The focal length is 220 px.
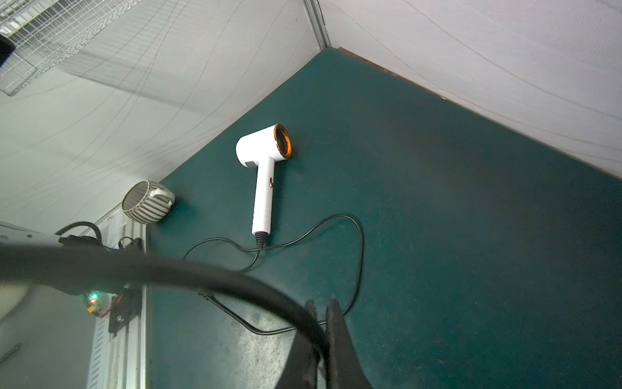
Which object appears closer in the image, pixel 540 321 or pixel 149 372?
pixel 540 321

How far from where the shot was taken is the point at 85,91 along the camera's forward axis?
52.2 centimetres

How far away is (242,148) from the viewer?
0.506 m

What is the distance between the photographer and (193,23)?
0.554 meters

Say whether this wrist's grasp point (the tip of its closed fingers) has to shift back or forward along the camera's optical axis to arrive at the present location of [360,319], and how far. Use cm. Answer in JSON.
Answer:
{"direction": "forward", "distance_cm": 21.6}

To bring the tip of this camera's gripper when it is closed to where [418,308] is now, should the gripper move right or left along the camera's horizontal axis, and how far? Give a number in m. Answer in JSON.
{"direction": "right", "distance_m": 0.134}

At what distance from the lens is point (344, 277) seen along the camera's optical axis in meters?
0.348

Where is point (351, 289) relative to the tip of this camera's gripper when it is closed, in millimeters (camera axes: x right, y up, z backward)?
(50, -93, -240)

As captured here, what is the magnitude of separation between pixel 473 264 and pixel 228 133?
2.298ft

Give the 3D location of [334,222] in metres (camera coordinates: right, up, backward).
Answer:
(0.029, -0.057, -0.404)

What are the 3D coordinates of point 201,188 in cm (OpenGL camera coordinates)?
(-32.8, 0.3, -60.8)

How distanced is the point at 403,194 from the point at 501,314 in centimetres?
19.3

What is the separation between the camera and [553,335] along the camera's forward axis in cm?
23.9

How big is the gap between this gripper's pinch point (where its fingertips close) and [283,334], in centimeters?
29.5

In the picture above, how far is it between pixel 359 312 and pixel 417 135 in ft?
1.065

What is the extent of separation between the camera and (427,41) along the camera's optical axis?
1.407ft

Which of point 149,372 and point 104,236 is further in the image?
point 104,236

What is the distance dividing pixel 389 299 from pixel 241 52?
700mm

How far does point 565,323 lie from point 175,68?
0.862 metres

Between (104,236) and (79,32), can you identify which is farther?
(104,236)

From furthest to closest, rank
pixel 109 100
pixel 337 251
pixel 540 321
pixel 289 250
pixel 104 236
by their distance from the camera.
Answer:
pixel 104 236 → pixel 109 100 → pixel 289 250 → pixel 337 251 → pixel 540 321

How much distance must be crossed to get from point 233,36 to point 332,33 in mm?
309

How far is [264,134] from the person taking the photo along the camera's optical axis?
0.489 metres

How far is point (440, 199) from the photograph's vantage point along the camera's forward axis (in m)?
0.356

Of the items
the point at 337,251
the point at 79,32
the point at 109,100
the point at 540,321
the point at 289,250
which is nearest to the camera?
the point at 540,321

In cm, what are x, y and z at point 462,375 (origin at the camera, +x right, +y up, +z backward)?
(16.3, -19.8, -24.8)

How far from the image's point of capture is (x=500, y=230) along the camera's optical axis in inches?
12.05
